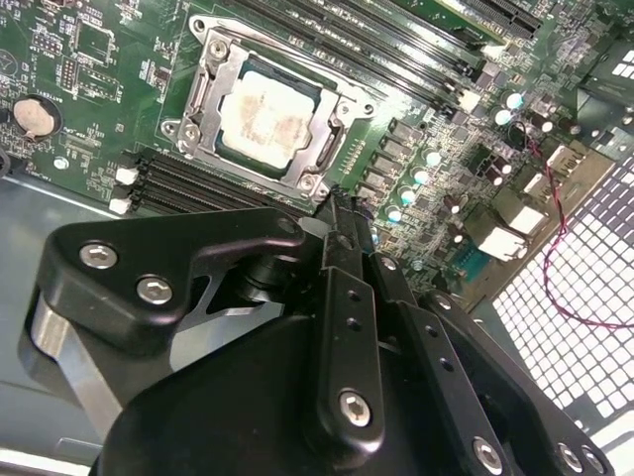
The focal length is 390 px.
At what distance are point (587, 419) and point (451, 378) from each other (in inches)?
5.11

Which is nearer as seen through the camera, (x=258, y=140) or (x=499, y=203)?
(x=258, y=140)

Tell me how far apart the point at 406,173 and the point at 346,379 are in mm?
182

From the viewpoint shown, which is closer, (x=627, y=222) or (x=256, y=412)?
(x=256, y=412)

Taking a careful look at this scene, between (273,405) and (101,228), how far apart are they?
0.154ft

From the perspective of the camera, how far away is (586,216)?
0.648ft

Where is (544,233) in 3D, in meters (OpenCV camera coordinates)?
(0.128, -0.001, 0.218)

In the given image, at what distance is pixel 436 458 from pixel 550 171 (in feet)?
0.66

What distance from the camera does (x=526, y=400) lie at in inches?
3.47

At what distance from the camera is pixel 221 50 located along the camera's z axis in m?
0.19

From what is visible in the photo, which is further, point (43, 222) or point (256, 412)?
point (43, 222)

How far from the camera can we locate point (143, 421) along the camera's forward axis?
2.09 inches

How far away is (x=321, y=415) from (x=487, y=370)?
5.7 centimetres

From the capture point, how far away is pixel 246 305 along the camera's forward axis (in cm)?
10.7

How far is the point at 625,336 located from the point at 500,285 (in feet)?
0.26

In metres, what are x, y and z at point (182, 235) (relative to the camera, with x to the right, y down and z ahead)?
(-0.029, 0.000, 0.086)

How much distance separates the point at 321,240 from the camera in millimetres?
124

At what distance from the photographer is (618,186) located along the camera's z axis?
0.19 meters

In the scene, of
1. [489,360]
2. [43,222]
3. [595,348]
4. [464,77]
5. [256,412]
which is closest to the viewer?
[256,412]

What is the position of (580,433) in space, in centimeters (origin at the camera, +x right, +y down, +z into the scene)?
(5.8, 4.3, 8.5)

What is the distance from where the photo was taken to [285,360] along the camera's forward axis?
0.246ft

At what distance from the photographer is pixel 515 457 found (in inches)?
3.23

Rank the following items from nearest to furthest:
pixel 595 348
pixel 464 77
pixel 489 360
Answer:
pixel 489 360
pixel 595 348
pixel 464 77
